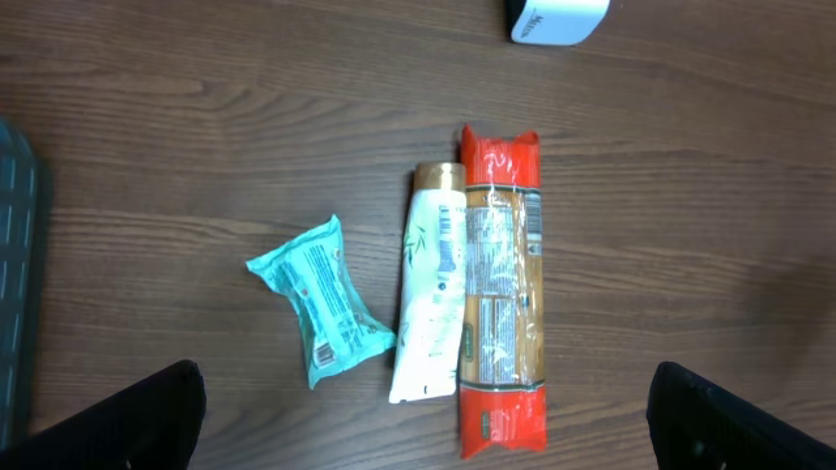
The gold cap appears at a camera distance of 0.375 m.
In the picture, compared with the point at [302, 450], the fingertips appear higher.
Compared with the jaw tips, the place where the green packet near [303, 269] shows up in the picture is higher.
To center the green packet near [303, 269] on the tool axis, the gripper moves 0.095 m left and 0.107 m down.
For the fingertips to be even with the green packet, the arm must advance 0.232 m.
